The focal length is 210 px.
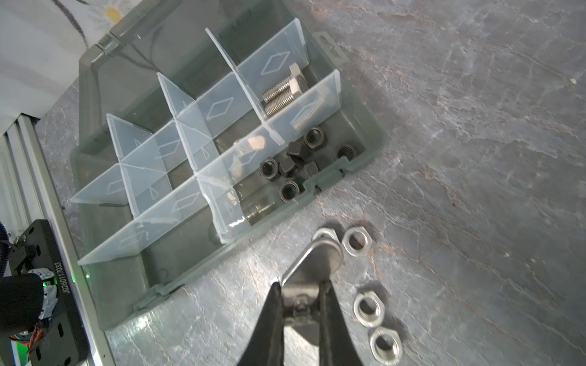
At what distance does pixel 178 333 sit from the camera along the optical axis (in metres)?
0.219

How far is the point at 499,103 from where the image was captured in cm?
18.2

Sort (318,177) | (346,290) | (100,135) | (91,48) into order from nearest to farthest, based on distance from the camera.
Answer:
(318,177) < (346,290) < (100,135) < (91,48)

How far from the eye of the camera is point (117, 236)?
18.9cm

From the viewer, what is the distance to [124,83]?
0.321m

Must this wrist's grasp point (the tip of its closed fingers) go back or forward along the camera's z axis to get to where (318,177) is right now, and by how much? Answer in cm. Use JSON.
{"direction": "forward", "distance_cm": 6.6}

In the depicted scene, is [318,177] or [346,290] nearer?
[318,177]

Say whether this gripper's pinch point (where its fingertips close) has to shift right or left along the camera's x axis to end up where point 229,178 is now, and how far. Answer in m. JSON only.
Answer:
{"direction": "left", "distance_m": 0.071}

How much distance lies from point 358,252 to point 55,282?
1.229 ft

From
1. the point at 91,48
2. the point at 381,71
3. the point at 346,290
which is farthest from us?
the point at 91,48

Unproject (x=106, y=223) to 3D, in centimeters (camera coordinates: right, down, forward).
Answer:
(-22.1, 5.2, 23.6)

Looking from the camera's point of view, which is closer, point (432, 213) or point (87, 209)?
point (432, 213)

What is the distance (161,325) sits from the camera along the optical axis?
0.226m

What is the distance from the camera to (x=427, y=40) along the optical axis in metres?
0.209

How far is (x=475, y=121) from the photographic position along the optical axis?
0.184 m

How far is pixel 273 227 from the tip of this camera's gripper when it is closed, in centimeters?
12.2

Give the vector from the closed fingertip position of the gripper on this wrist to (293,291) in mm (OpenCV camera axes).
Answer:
(-2, -7, -11)

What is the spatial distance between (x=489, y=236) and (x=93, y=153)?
16.52 inches

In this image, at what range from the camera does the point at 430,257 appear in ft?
0.569

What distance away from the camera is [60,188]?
31.3cm

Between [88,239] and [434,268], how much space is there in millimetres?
330

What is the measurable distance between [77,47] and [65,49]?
0.64 inches

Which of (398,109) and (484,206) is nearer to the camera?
(484,206)

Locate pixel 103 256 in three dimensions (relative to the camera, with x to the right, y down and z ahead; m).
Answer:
(-0.196, 0.075, 0.205)

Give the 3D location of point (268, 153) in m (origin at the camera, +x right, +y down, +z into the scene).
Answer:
(-0.033, -0.021, 0.214)

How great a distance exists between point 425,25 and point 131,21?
1.399 ft

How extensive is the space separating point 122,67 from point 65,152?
15.4 cm
